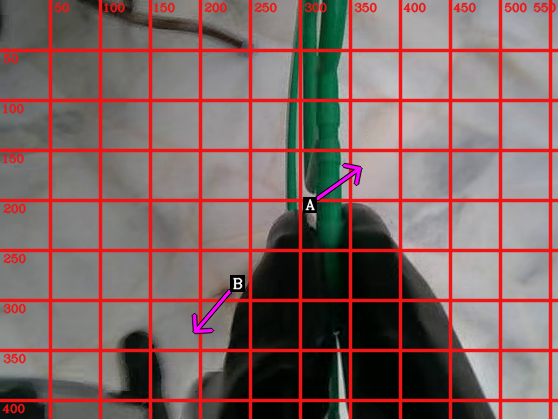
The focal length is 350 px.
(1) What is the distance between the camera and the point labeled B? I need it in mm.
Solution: 641
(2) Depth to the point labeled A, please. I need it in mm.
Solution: 649
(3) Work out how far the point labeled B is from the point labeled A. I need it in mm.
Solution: 420
